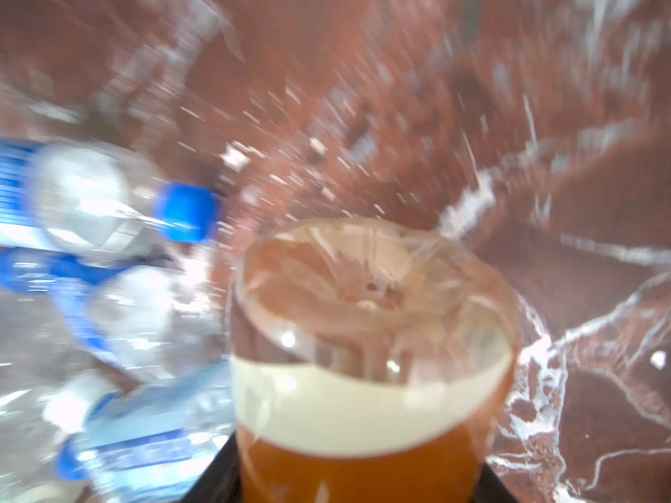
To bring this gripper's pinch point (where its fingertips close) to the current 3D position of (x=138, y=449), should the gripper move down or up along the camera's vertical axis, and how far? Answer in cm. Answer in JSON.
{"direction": "down", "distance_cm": 4.6}

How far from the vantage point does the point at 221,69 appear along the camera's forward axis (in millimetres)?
162

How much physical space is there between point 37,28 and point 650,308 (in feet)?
1.25

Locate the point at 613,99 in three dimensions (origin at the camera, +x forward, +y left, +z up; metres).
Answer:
(0.120, -0.121, 0.062)

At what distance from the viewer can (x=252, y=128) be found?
0.537ft

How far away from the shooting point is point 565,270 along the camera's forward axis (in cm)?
13.6

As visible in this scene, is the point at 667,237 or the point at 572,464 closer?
the point at 667,237

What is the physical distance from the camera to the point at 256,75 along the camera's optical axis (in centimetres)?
15.8

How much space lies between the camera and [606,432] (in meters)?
0.14

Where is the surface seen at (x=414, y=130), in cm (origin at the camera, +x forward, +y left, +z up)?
(14.2, -4.0, 5.7)

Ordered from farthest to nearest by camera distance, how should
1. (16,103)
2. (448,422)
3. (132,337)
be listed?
(16,103) → (132,337) → (448,422)

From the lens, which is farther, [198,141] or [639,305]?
[198,141]

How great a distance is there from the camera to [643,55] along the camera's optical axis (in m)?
0.12

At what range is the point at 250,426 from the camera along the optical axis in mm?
115

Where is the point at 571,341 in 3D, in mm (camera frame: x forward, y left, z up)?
(141, -121, -43)

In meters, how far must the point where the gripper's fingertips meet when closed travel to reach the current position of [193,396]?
0.09

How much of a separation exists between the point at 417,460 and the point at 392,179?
116 mm

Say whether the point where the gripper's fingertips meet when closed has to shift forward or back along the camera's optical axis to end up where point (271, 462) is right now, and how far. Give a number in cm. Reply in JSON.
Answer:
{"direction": "back", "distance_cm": 2.6}

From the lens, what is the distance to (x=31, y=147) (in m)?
0.14

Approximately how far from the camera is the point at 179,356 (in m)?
0.16

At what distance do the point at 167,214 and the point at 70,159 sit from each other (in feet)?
0.16

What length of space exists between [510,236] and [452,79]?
77 mm

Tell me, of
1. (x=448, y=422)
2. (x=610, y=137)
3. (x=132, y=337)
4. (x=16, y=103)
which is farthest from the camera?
(x=16, y=103)

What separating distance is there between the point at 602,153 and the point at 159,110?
23.6cm

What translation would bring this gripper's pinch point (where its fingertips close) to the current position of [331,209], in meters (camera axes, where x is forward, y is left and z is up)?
(0.067, 0.004, 0.073)

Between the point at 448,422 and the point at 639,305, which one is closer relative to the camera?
the point at 448,422

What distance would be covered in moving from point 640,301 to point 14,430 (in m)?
0.37
